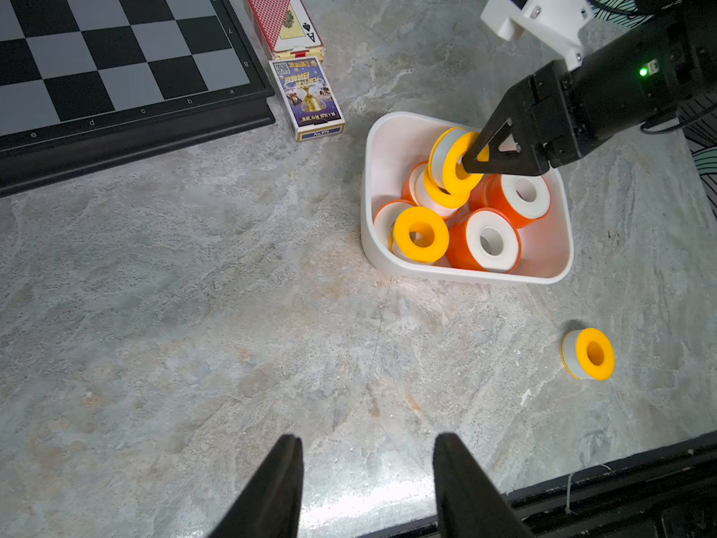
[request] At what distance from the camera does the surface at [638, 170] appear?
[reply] Approximately 498 mm.
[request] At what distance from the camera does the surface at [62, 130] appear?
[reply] Approximately 260 mm.
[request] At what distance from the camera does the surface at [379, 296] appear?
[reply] Approximately 336 mm.
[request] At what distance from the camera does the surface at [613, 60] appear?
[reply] Approximately 202 mm.
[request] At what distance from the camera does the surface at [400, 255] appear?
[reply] Approximately 313 mm.
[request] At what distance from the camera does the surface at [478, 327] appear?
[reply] Approximately 349 mm.
